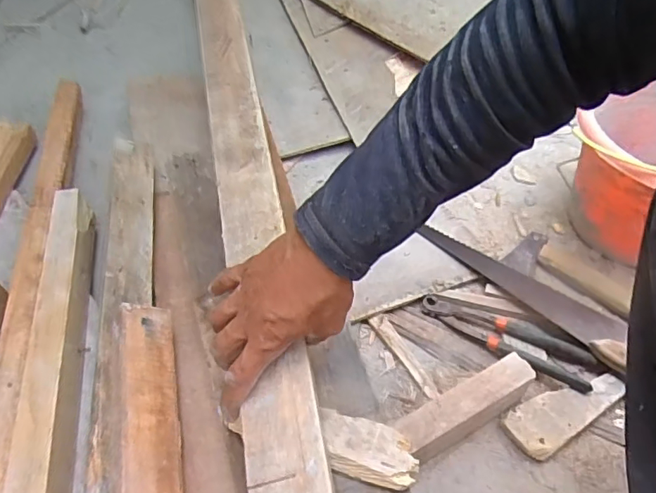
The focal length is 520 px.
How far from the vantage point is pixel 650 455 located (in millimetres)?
384

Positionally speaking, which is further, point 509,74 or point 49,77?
point 49,77

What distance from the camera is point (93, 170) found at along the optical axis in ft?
3.065

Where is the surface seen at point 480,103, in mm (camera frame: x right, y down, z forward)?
(95, -89, 323)

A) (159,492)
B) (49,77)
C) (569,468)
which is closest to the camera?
(159,492)

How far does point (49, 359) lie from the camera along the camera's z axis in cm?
58.0

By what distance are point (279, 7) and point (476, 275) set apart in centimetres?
105.7

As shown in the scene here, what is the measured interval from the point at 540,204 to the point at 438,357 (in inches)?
12.64

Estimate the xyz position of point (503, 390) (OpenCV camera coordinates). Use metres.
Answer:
(0.199, 0.163, 0.588)

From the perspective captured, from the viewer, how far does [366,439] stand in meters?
0.448

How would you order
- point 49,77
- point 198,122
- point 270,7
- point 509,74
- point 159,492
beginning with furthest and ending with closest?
point 270,7 > point 49,77 > point 198,122 > point 159,492 > point 509,74

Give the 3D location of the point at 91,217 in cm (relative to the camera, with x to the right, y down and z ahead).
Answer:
(-36.0, -4.3, 79.0)

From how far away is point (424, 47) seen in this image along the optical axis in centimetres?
93.7

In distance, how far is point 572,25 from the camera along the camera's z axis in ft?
0.904

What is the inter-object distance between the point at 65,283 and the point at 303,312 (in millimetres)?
400

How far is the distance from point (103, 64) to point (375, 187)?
108.3cm

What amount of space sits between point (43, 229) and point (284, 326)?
1.628ft

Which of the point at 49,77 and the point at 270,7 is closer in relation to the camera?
the point at 49,77

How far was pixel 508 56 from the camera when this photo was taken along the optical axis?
0.984 feet

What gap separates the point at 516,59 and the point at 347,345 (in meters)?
0.321

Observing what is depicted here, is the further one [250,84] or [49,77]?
[49,77]

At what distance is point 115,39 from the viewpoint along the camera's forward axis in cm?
125.2

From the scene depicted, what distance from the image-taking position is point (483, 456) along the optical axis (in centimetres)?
59.6
